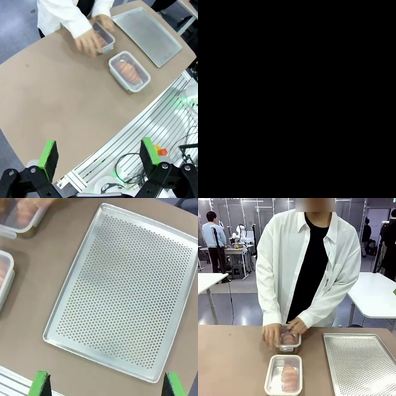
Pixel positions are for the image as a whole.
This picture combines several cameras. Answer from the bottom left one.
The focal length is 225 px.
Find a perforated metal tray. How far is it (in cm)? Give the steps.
Position in the image: (125, 288)
Endpoints: (70, 270), (182, 313)
Apparent size = √((182 - 70)² + (313 - 270)²) = 120 px
Real size ≈ 31.1 cm
Distance from the camera = focal length × real size / apparent size = 225 × 31.1 / 120 = 58.3 cm
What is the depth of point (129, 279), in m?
0.568
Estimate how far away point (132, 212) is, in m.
0.584
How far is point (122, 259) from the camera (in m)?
0.573
